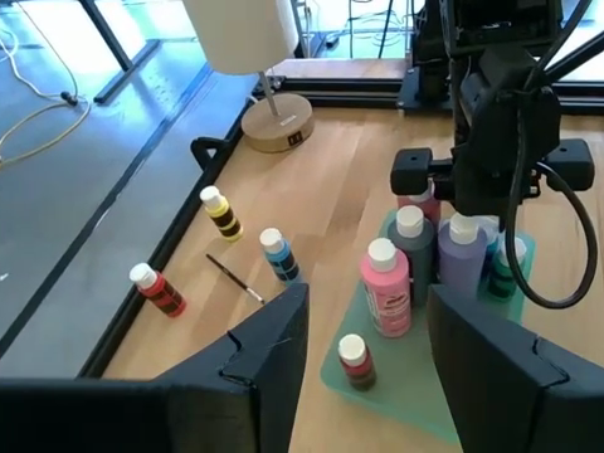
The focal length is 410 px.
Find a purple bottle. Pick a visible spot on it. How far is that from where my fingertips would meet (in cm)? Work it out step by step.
Where the fingertips would meet: pixel (367, 301), depth ≈ 11.0 cm
Purple bottle: pixel (461, 237), depth ≈ 39.8 cm
Ahead = object depth − fingertip depth = 39.8 − 11.0 = 28.8 cm
Right of the fingertips ≈ 11.8 cm
Down from the fingertips ≈ -1.3 cm
Distance = √(ahead² + right² + down²) = √(28.8² + 11.8² + (-1.3)²) = 31.2 cm
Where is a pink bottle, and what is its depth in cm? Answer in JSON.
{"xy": [383, 264], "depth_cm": 39.7}
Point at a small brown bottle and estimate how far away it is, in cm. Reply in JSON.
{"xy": [352, 350], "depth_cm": 40.8}
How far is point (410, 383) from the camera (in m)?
0.474
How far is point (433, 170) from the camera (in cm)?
42.2
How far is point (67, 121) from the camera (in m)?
2.623
